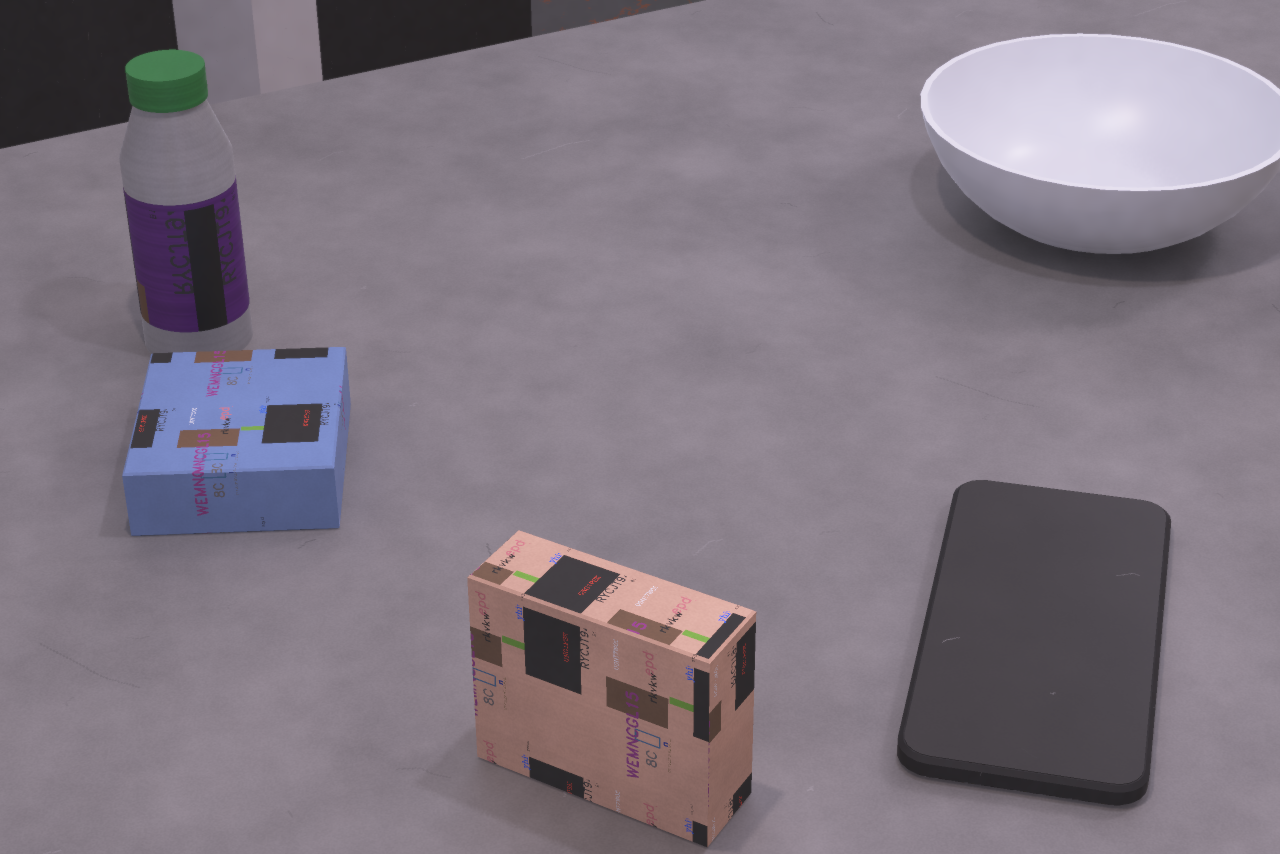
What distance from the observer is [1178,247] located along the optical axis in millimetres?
1006

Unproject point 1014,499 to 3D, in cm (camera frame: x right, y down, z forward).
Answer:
(13.5, 2.6, 82.7)

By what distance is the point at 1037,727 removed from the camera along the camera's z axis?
28.38 inches

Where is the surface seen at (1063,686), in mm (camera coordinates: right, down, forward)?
(136, 83, 738)

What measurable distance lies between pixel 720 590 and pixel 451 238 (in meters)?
0.284

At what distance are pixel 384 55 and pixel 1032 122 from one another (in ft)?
5.306

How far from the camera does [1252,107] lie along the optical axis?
3.381 feet

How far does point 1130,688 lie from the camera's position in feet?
2.417

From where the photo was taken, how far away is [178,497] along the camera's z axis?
81.7cm

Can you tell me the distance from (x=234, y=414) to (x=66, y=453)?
0.076m

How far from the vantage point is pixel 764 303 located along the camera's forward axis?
966 millimetres

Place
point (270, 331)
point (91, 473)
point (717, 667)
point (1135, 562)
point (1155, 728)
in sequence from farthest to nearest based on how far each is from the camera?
1. point (270, 331)
2. point (91, 473)
3. point (1135, 562)
4. point (1155, 728)
5. point (717, 667)

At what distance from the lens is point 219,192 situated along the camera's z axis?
895 mm

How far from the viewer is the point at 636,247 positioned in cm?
100.9

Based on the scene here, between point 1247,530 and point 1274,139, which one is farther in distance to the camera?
point 1274,139

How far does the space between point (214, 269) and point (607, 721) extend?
1.028 feet

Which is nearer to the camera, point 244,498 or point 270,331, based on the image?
point 244,498
